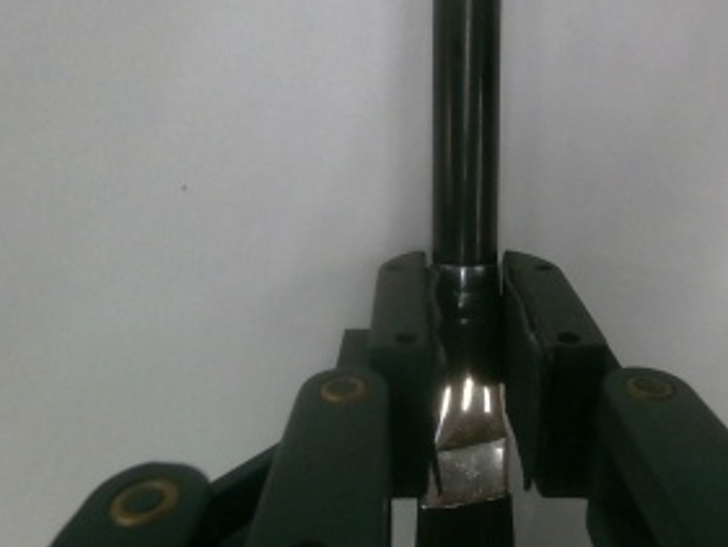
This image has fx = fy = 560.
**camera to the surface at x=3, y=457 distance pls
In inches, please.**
4.5 in

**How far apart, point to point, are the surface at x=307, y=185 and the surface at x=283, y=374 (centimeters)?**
3.7 cm

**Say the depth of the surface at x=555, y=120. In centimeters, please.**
10.5 cm

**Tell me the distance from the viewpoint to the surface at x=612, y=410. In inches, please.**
2.5 in

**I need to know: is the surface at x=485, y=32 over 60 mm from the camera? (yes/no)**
Yes

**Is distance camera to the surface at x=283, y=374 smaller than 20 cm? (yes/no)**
Yes

